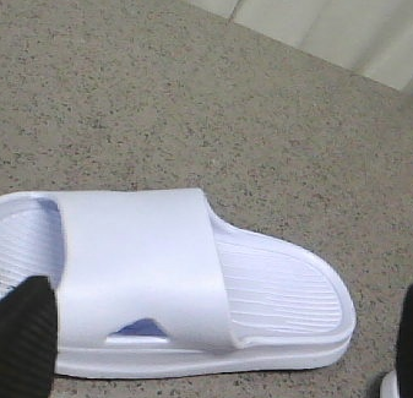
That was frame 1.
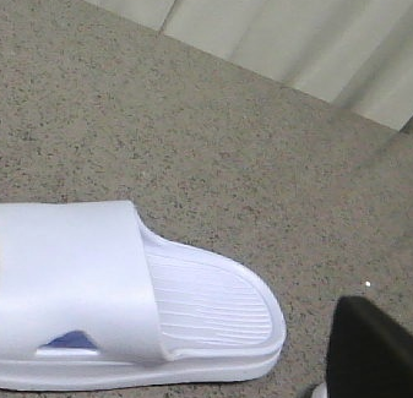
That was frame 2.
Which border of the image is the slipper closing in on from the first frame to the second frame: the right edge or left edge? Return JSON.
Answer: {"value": "left edge"}
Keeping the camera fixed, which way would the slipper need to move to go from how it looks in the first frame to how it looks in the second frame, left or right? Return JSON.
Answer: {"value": "left"}
